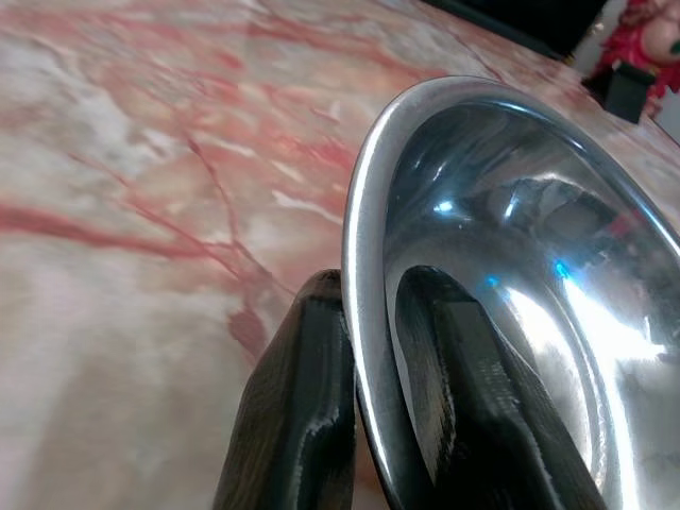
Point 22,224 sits 175 mm from the camera.
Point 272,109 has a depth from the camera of 308 mm.
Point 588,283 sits 179 mm from the camera.
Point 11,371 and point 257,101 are 231 mm apart.
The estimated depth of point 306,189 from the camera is 255 mm.
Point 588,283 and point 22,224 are 234 mm apart.
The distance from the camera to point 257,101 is 309 mm.
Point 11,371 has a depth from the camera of 136 mm.
